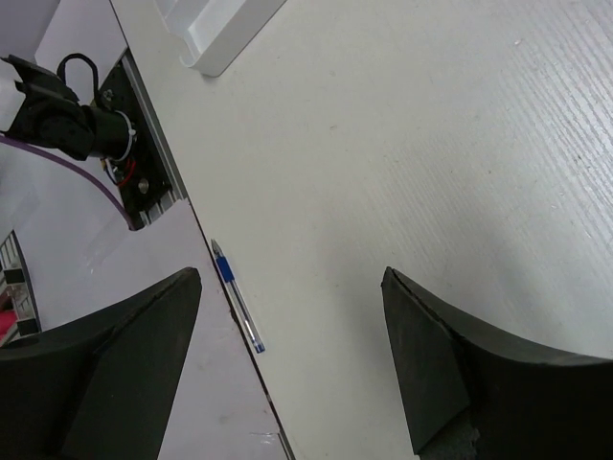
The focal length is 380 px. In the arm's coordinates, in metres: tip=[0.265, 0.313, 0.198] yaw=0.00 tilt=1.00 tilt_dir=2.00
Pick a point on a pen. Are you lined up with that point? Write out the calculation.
Pen: at (220, 259)
Where the gripper would land if lowered vertically: (423, 255)
Gap right in the picture ≈ -0.226 m
Gap up in the picture ≈ -0.014 m
Picture right, in the arm's axes = (cos(yaw), sin(yaw)) = (cos(0.00), sin(0.00)) = (1.000, 0.000)
Picture up, in the arm's axes = (-sin(yaw), cos(yaw)) = (0.000, 1.000)
Move = gap right × picture right + gap up × picture up = -0.226 × (1.000, 0.000) + (-0.014) × (0.000, 1.000) = (-0.226, -0.014) m
Target = tip + move = (0.265, 0.313) + (-0.226, -0.014) = (0.039, 0.299) m
Distance to move = √((-0.226)² + (-0.014)²) = 0.226 m
Lined up (within 0.02 m)? 0.226 ≥ 0.02, so no
